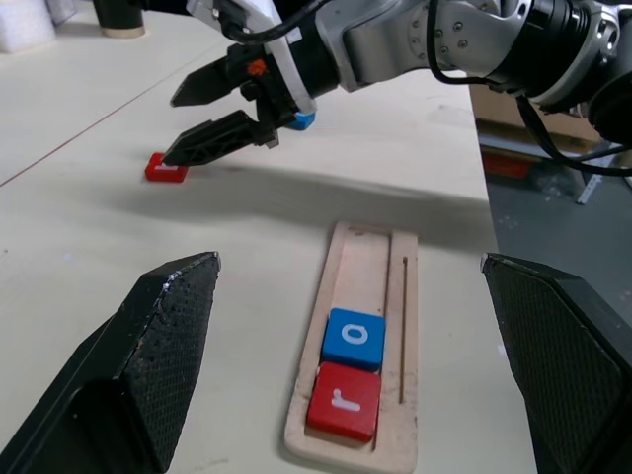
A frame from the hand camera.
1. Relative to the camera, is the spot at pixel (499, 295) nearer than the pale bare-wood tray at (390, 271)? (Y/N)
Y
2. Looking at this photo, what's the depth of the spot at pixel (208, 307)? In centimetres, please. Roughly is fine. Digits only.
10
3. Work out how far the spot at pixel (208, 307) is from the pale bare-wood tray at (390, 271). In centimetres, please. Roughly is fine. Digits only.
18
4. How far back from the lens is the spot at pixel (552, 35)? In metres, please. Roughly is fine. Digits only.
0.23
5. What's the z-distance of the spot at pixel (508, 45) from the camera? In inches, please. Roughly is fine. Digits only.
9
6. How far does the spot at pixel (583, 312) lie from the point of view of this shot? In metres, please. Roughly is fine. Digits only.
0.07
